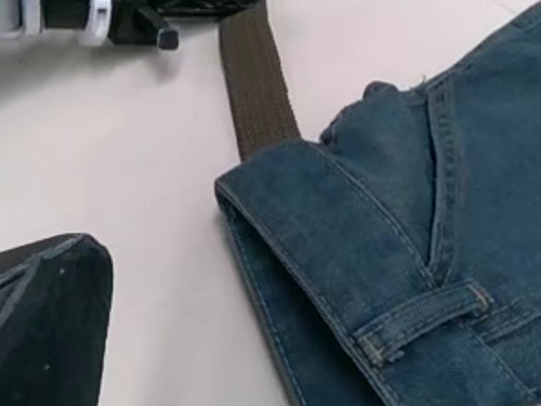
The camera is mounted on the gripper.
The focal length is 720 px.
Q1. what depth is point (223, 57) at
(in centimeters) Leave out the unit.
A1. 41.1

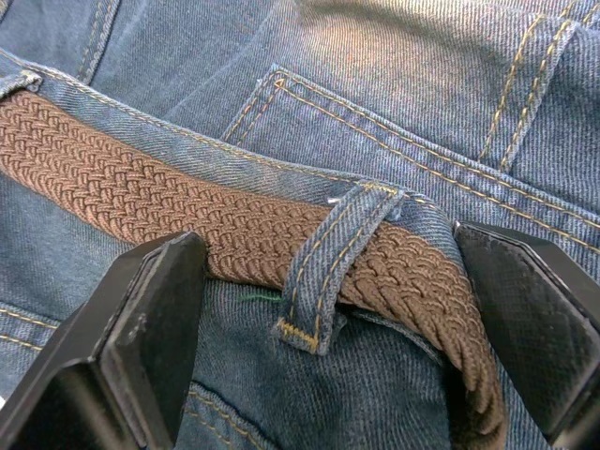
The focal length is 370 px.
Q2. what depth is point (293, 205) at
(in centimeters) Leave out the unit.
A2. 10.1

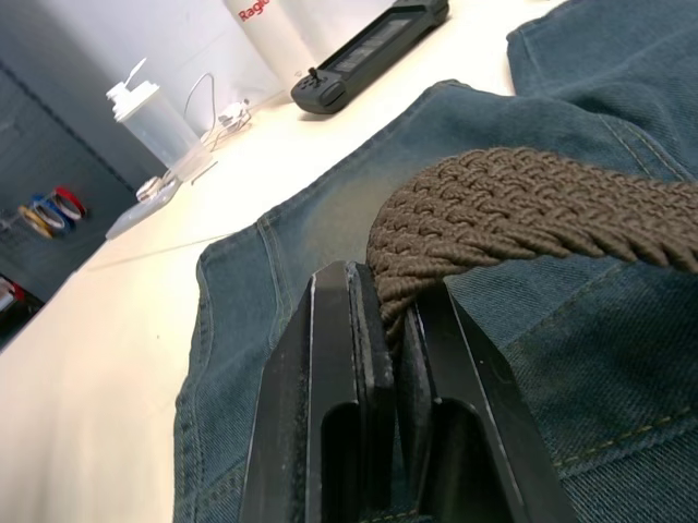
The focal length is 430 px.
Q3. what depth is point (455, 272) at
(in centimeters) Leave out the unit.
A3. 6.9

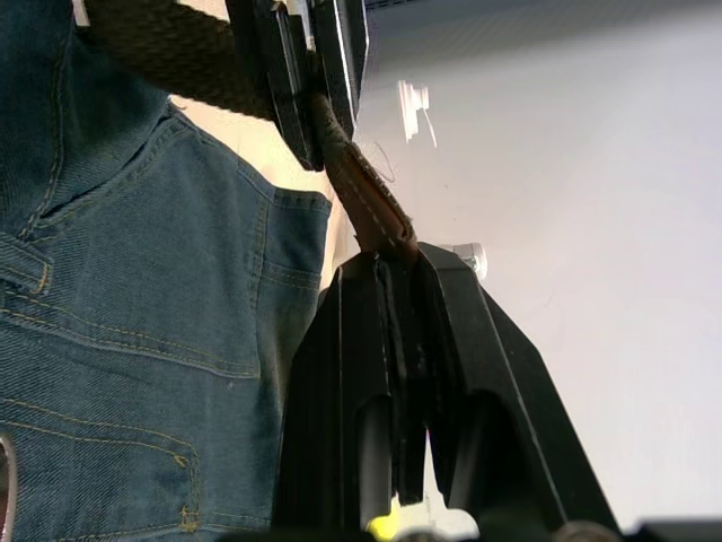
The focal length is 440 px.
Q4. what depth is point (384, 506) at
(in centimeters) Leave out the unit.
A4. 6.4

